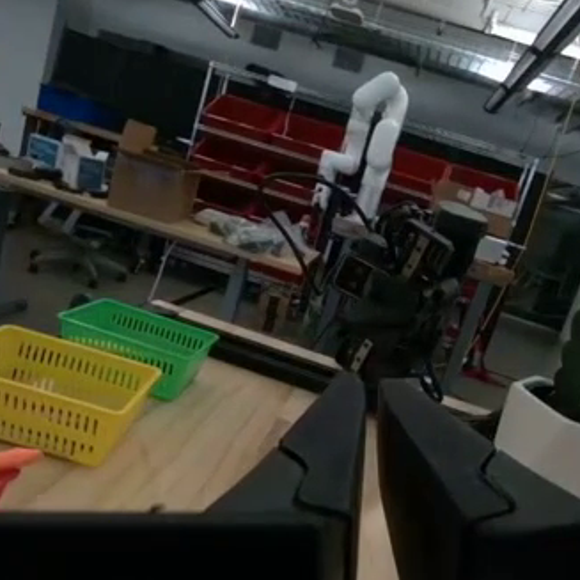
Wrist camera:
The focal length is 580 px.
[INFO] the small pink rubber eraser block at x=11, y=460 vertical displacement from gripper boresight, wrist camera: down: 13.7 cm
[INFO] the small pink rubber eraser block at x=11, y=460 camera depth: 32.5 cm
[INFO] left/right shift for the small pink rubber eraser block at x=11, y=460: left: 18.9 cm
